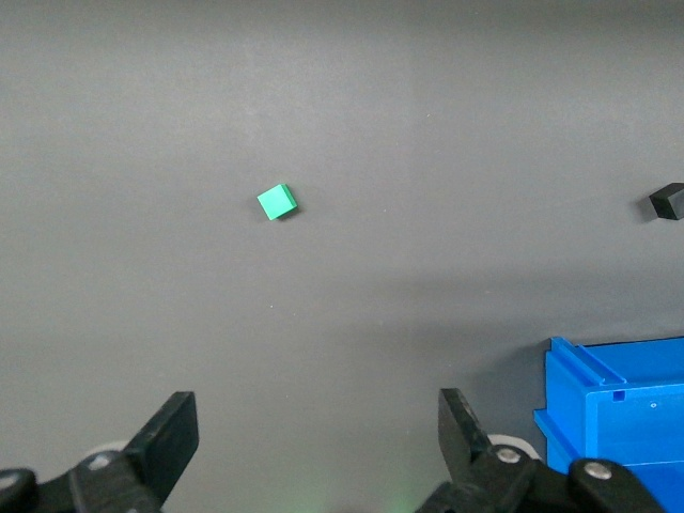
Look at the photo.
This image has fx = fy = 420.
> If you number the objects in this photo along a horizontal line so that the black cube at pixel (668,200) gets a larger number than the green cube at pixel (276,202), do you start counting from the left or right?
left
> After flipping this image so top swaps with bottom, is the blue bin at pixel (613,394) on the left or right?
right
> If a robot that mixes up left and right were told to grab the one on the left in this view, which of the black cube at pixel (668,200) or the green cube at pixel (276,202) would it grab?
the black cube
